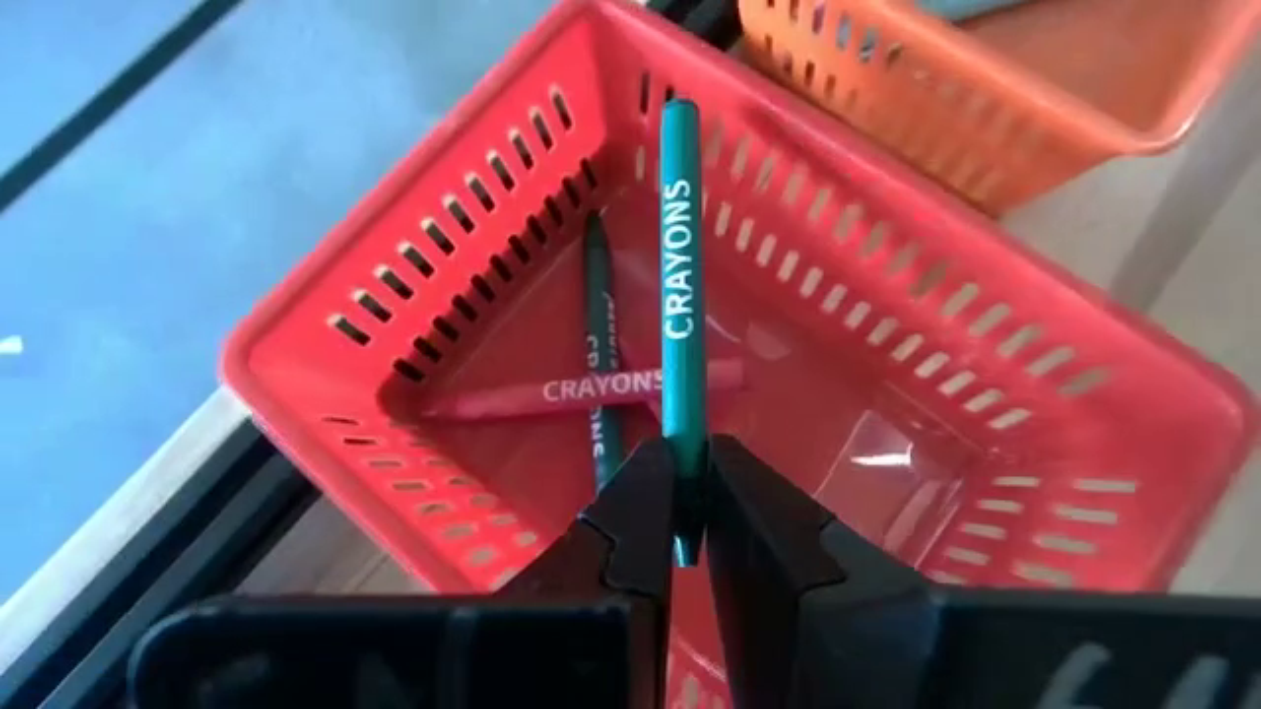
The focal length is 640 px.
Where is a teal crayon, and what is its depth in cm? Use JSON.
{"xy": [680, 117], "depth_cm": 11.2}
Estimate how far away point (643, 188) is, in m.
0.181
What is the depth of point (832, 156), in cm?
12.7
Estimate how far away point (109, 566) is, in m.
0.156
